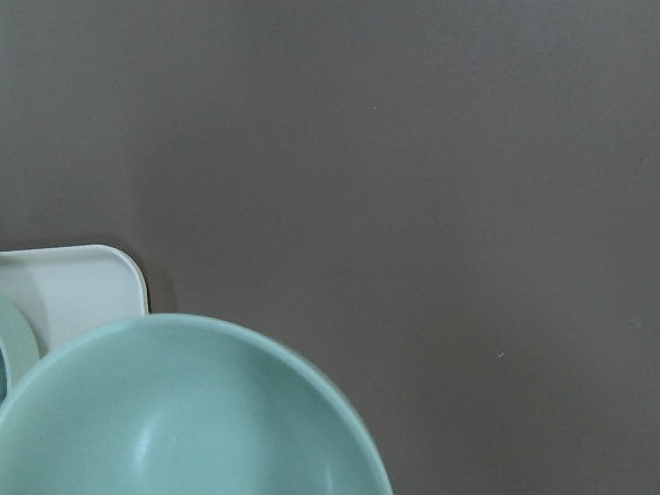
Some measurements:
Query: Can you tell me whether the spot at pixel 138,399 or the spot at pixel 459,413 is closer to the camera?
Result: spot at pixel 138,399
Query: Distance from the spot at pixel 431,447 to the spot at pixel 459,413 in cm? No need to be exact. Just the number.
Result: 3
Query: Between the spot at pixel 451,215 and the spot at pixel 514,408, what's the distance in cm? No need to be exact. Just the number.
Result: 12
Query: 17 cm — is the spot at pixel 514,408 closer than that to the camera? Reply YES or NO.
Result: NO
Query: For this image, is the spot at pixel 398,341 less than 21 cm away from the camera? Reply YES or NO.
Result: NO
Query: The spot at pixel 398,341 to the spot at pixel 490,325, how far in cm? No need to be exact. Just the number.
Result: 6
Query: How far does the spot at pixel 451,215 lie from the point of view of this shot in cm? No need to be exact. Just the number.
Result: 33
